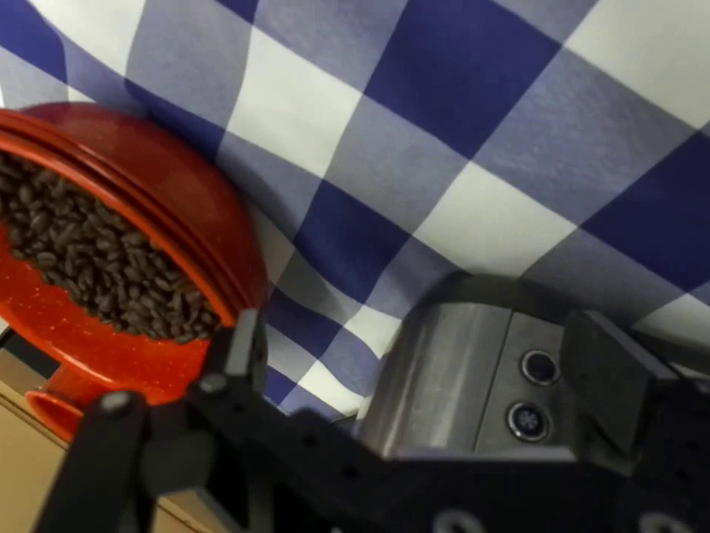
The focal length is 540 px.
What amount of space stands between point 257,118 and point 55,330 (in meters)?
0.172

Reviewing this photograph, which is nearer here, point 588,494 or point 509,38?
point 588,494

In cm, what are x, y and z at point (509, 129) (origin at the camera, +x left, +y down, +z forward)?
(-4.6, -4.1, 16.7)

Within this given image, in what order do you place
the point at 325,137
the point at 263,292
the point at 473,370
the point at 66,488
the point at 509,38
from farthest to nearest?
the point at 263,292
the point at 325,137
the point at 473,370
the point at 509,38
the point at 66,488

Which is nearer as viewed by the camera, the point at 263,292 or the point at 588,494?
the point at 588,494

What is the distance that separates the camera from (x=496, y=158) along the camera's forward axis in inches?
6.93

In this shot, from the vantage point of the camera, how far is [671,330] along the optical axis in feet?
0.650

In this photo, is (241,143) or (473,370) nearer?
(473,370)

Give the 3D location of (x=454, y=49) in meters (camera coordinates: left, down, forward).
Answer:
(-0.028, -0.061, 0.156)

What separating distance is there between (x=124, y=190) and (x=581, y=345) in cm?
14.1

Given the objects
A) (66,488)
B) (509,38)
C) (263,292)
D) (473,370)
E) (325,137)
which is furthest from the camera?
(263,292)

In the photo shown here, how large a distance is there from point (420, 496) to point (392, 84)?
0.129 m

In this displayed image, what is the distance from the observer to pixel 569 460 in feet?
0.333

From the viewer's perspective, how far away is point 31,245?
25.7 centimetres

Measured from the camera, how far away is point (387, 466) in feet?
0.286

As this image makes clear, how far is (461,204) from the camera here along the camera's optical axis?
0.639 feet

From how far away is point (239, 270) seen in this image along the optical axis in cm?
19.4

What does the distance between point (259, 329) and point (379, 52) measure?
0.090 metres

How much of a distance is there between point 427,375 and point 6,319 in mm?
223

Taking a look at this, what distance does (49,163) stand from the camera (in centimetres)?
15.9

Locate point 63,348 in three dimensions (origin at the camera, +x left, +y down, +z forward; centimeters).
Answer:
(15.7, 4.4, 28.1)

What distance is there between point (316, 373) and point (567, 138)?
21.3cm

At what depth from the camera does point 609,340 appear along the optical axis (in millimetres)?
144
